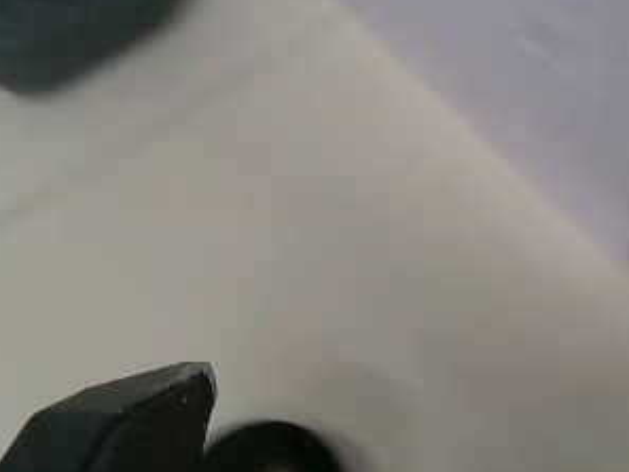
**In this image, which is closer: pixel (615, 204) or pixel (9, 32)? Reply in plain English.**
The closer one is pixel (615, 204).

**How far apart, point to point, are pixel (9, 32) and pixel (530, 125)? [metres] Reply in plain English.**
Roughly 0.20 metres.

**How far apart, point to point, are pixel (615, 204) and pixel (579, 231)? [metres] Reply in plain English.**
The distance is about 0.03 metres.

**Compute the depth of pixel (555, 147) in camera coordinates. [metres] Reply in plain English.**
It's 0.27 metres away.

**Would pixel (572, 267) be more than 0.46 metres from the camera in this shot?**
No

